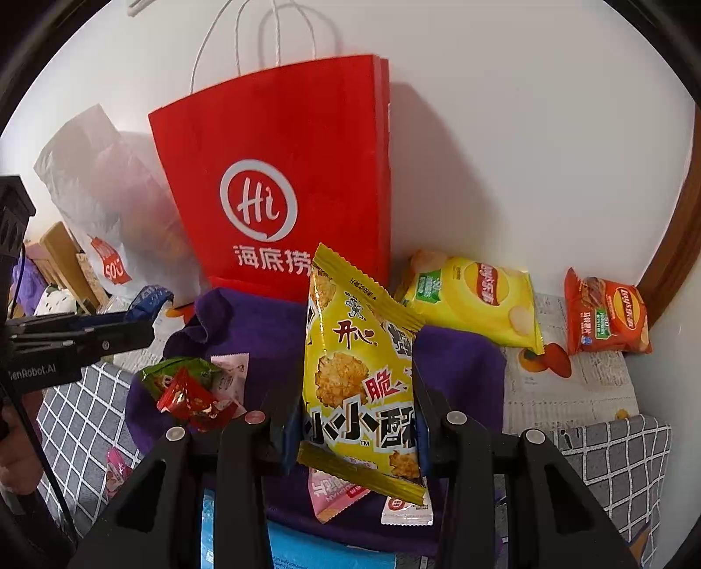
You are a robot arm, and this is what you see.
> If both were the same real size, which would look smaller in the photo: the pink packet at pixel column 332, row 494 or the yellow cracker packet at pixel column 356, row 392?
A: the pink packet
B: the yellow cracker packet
A
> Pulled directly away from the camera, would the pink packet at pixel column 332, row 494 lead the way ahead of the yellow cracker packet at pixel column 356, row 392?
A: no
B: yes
B
